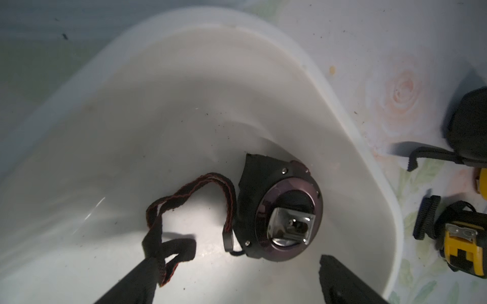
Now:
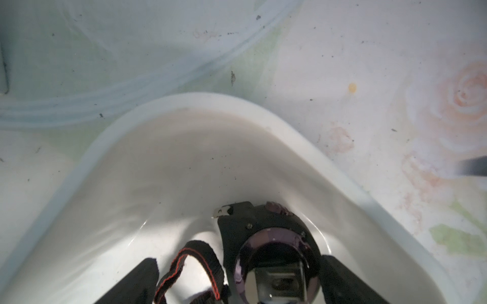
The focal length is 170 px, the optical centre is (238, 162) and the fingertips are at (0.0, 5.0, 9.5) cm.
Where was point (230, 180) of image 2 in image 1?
[222, 140]
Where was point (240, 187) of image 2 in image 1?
[232, 146]
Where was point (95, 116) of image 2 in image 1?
[57, 36]
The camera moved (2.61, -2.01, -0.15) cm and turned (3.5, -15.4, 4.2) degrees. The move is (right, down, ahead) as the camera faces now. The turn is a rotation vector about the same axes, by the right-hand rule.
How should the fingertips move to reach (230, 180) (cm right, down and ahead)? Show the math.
Same point in image 1: (222, 140)
Lens distortion: small
Corrected for the turn = (222, 140) rotated by (-3.5, 15.4, -4.2) degrees = (267, 150)
Shift in x = 267 - 230 = 37 px
Pixels from centre = 267 - 238 = 29 px
Depth = (focal length · move right - pixels from centre · move ahead) / shift = (170 · 2.61 - 29 · (-0.15)) / 37 = (443.7 - (-4.35)) / 37 = 448.05 / 37 = 12.1 cm
Right of the camera = (x - centre x) · depth / focal length = (230 - 238) · 12.1 / 170 = -0.6 cm
Down from the camera = (y - centre y) · depth / focal length = (180 - 162) · 12.1 / 170 = 1.3 cm
From the fingertips = (right, down, depth) - fingertips = (-0.6, 1.3, 12.1) - (0.0, 5.0, 9.5) = (-0.6, -3.7, 2.6) cm
Between the fingers? no
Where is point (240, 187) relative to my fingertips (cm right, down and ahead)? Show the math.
Same point in image 1: (232, 146)
Lens distortion: small
Corrected for the turn = (232, 146) rotated by (-3.5, 15.4, -4.2) degrees = (278, 155)
Shift in x = 278 - 240 = 38 px
Pixels from centre = 278 - 238 = 40 px
Depth = (focal length · move right - pixels from centre · move ahead) / shift = (170 · 2.61 - 40 · (-0.15)) / 38 = (443.7 - (-6)) / 38 = 449.7 / 38 = 11.8 cm
Right of the camera = (x - centre x) · depth / focal length = (240 - 238) · 11.8 / 170 = 0.1 cm
Down from the camera = (y - centre y) · depth / focal length = (187 - 162) · 11.8 / 170 = 1.7 cm
From the fingertips = (right, down, depth) - fingertips = (0.1, 1.7, 11.8) - (0.0, 5.0, 9.5) = (0.1, -3.3, 2.3) cm
Between the fingers? no
